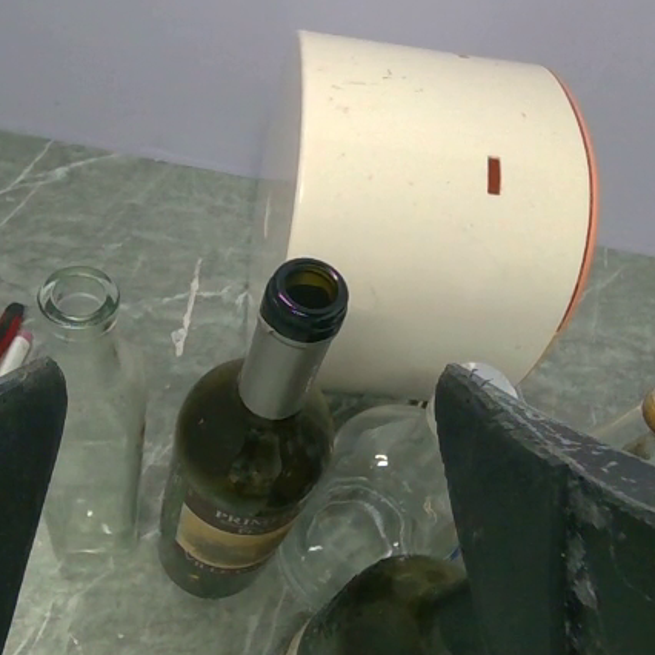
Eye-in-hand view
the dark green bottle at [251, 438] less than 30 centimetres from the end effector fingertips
yes
